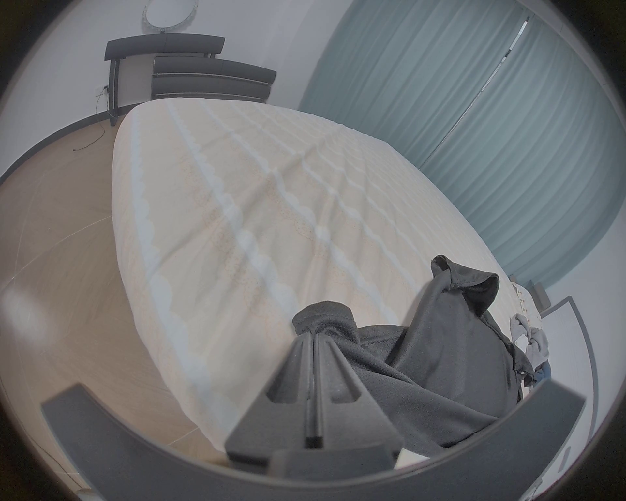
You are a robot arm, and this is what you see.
Query: Give me the difference in range between pixel x=330, y=140 and pixel x=302, y=229, the first being farther. A rough figure will do. Answer in a sentence.
Result: It's 24 centimeters farther away.
Query: What's the depth to pixel x=425, y=340? A rough figure will do. Tell me briefly.
Result: 14 centimeters.
Query: How far into the scene is pixel x=200, y=272, counting from the camera? A rough figure will do. Answer in a sentence.
Result: The camera is 10 centimeters from pixel x=200, y=272.
Query: How far from the camera would you say pixel x=402, y=116 is? A rough figure will do. Tell me briefly.
Result: 114 centimeters, roughly.
Query: how far away is pixel x=339, y=98 from the camera in this shot
A rough figure will do. Answer in a sentence.
Result: The depth is 140 centimeters.
Query: does pixel x=341, y=120 sit further than 100 centimeters away from the lens
Answer yes or no.
Result: yes
Query: Distance, pixel x=425, y=340 to pixel x=200, y=272? A rough figure will do. Answer in a sentence.
Result: They're about 21 centimeters apart.
